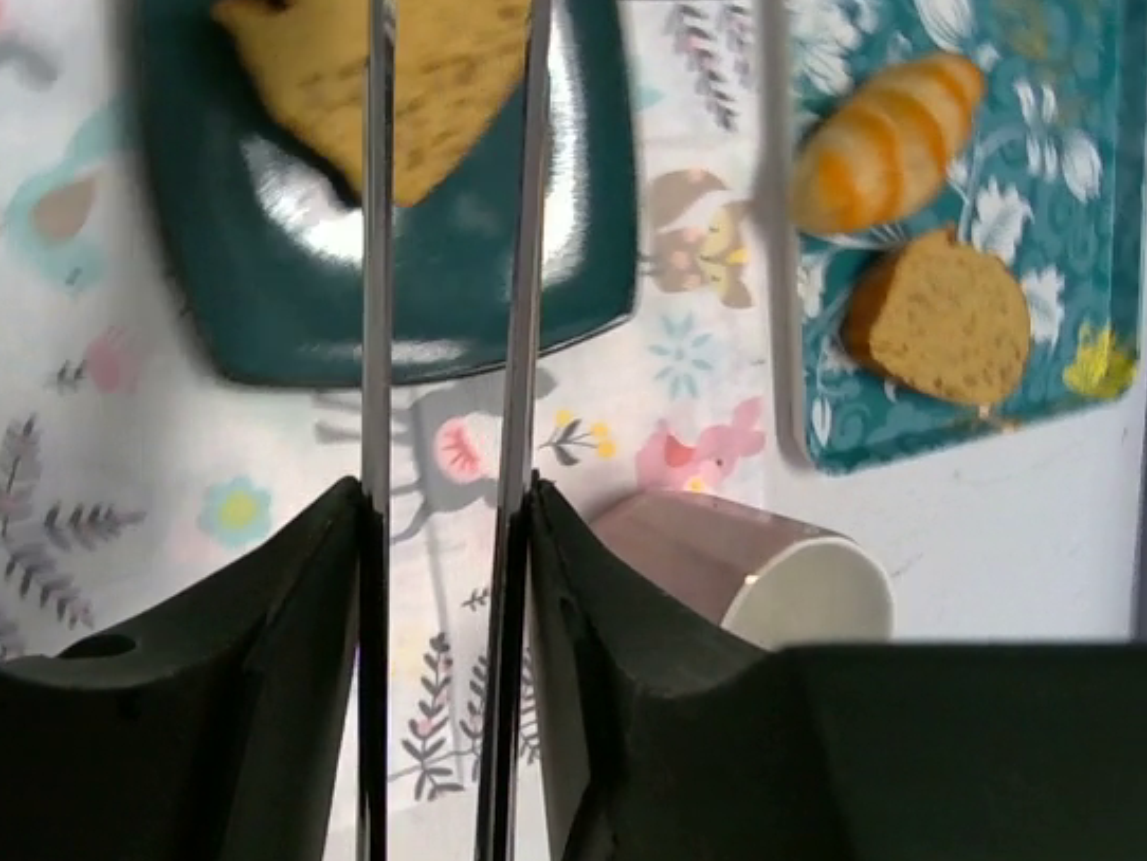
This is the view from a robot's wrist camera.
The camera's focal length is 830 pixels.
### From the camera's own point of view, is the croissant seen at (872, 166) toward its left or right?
Right.

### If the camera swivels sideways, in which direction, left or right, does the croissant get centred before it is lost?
Right.

